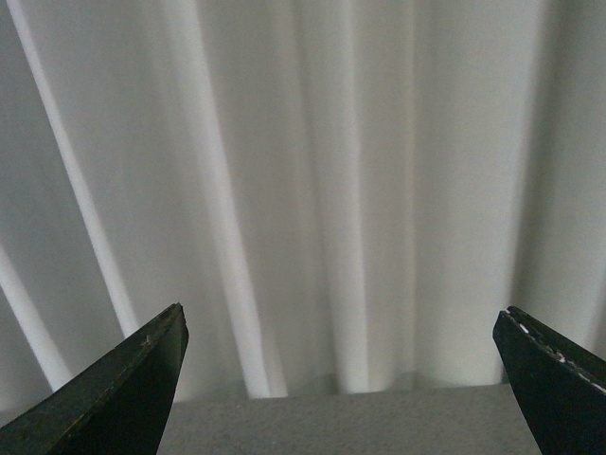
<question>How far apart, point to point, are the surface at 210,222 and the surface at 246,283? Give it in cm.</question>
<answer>~9.0 centimeters</answer>
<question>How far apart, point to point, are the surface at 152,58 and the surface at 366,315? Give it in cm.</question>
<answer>~38.5 centimeters</answer>
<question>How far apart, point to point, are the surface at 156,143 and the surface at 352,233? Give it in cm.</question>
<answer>~25.2 centimeters</answer>
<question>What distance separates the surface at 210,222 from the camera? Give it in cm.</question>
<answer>~47.4 centimeters</answer>
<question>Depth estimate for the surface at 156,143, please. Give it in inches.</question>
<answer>~17.1 inches</answer>
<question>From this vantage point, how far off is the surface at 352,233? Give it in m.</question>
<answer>~0.449 meters</answer>
